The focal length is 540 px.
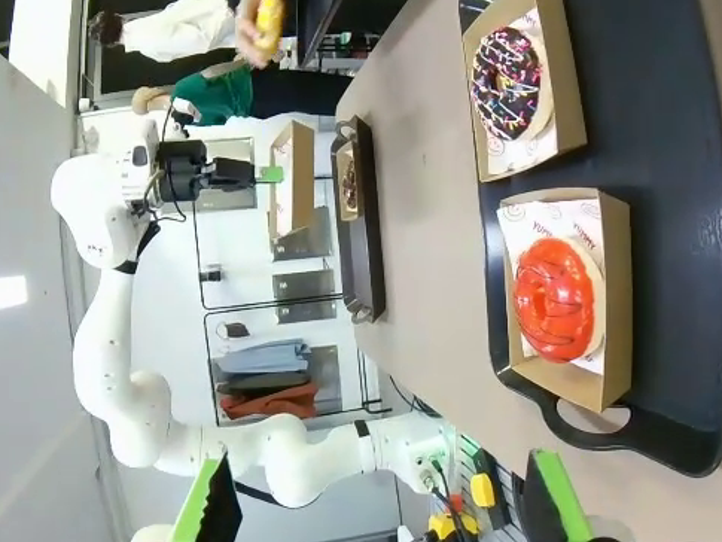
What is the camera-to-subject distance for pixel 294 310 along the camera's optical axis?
439.2 cm

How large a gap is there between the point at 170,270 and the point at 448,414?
3.995 meters

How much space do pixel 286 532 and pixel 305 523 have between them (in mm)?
234

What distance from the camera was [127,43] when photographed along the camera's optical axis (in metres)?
2.255

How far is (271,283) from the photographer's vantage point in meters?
4.383

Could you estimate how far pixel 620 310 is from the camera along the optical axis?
31.9 cm

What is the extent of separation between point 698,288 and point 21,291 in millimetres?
3674

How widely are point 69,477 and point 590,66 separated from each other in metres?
4.072

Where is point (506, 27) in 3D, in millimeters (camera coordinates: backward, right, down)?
(-386, 113, -193)

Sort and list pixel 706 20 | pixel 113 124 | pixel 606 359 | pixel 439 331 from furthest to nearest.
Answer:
pixel 113 124
pixel 439 331
pixel 606 359
pixel 706 20

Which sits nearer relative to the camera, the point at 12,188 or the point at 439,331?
the point at 439,331

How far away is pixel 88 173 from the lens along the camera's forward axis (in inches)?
27.50

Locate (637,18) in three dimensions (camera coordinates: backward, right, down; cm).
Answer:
(-28.3, 17.1, -16.2)

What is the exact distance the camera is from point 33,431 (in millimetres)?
2893

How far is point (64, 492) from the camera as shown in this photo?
316.7 centimetres

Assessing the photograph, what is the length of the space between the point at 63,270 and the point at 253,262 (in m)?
1.573

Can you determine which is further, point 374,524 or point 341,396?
point 374,524

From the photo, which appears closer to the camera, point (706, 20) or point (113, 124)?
point (706, 20)

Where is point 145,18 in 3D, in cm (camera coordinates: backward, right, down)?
(-223.9, -101.9, -121.2)

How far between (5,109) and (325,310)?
290.0 centimetres

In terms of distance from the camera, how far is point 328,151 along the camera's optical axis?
4504 mm

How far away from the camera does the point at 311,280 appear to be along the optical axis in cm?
443.5

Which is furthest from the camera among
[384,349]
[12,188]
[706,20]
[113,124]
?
[113,124]
